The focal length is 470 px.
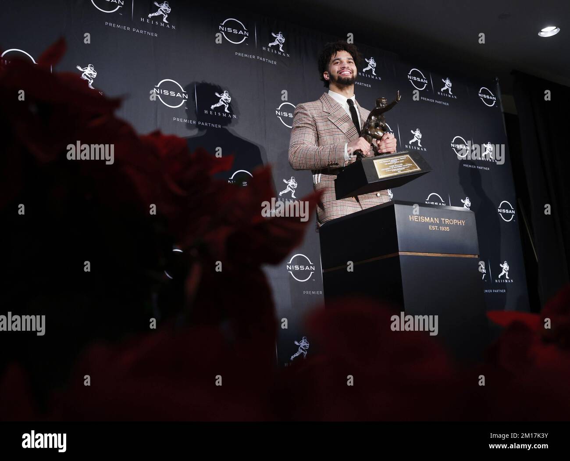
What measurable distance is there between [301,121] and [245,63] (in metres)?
1.19

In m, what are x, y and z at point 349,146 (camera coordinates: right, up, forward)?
(0.20, 0.27, 1.50)

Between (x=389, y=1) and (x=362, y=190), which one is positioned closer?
(x=362, y=190)

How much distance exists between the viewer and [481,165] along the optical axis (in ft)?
12.1

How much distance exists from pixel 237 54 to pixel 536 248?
8.69 ft

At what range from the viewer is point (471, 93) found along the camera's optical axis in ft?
12.5

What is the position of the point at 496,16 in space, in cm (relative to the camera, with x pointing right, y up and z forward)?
(146, 147, 325)

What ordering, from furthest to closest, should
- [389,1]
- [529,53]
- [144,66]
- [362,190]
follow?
[529,53] > [389,1] > [144,66] > [362,190]

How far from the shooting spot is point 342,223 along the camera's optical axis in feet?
4.31

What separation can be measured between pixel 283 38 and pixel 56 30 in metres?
1.35

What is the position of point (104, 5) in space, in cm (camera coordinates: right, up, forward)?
(-92, 114, 240)

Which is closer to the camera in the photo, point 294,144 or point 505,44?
point 294,144

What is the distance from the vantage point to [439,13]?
10.6ft

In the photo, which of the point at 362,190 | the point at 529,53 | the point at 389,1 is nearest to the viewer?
the point at 362,190

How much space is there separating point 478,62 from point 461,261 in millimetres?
3145

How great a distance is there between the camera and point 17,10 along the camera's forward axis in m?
2.16

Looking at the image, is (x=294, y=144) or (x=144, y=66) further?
(x=144, y=66)

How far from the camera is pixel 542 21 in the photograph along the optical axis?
3.31 m

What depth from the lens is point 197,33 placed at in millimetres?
2693

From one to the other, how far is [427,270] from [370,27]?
266cm

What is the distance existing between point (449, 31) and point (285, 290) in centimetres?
228

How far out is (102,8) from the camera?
2.39 meters

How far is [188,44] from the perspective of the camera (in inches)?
104
